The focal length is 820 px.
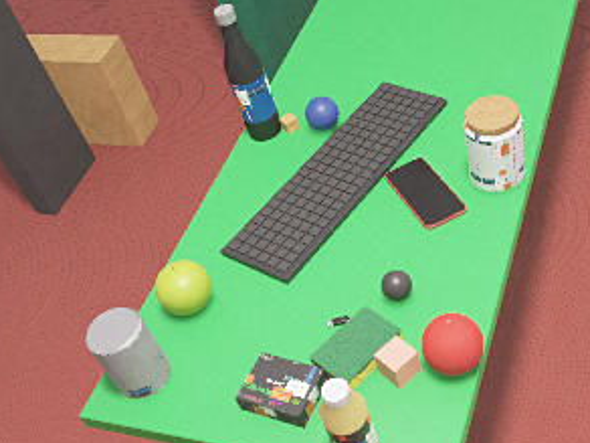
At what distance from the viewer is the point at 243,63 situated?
1319 millimetres

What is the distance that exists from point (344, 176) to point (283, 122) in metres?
0.181

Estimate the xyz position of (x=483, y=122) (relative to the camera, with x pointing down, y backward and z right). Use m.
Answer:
(-0.136, -1.131, 0.260)

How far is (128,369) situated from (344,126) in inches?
21.69

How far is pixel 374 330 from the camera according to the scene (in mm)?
1047

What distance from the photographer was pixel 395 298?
3.549 feet

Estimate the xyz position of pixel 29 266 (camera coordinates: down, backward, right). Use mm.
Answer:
(123, -2295, -713)

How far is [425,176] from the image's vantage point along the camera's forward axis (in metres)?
1.249

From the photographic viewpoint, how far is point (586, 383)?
63.61 inches

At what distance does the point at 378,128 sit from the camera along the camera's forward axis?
1342 millimetres

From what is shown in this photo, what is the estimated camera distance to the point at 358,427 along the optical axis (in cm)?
89.2

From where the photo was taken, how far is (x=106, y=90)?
241.3cm

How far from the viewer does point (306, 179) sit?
1.298 m

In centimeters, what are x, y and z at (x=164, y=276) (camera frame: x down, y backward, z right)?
(7.6, -114.7, -17.7)
